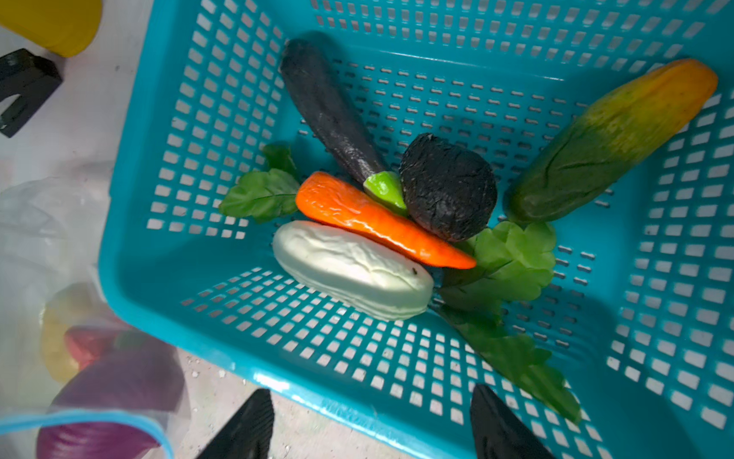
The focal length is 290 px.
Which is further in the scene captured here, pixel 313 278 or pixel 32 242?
pixel 32 242

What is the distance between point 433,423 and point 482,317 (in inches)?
3.66

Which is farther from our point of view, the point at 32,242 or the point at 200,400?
the point at 32,242

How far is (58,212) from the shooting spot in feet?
1.079

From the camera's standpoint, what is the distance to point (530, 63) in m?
0.217

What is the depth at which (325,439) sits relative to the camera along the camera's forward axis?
24.8 cm

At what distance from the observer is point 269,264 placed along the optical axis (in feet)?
0.850

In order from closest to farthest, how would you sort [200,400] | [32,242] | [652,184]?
[652,184], [200,400], [32,242]

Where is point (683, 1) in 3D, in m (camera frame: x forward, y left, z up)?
(0.156, -0.167, 0.113)

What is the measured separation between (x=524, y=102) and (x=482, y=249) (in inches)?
4.35

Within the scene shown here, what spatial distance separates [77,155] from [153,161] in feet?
0.794

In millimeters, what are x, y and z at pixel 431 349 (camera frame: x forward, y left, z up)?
(187, -42, -73)

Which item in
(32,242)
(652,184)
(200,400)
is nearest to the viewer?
(652,184)

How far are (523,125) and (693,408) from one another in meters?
0.183

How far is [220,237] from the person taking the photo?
237 millimetres

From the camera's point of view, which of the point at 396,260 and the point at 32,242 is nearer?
the point at 396,260

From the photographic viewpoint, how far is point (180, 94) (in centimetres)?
18.9

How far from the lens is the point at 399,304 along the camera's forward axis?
7.73 inches

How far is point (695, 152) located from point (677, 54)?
0.057 metres

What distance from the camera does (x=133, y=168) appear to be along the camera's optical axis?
17.6 cm

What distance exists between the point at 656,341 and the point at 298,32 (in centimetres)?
32.7

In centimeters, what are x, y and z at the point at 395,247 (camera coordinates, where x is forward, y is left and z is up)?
(21.5, -2.1, -1.3)

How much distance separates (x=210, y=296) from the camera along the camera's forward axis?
193mm
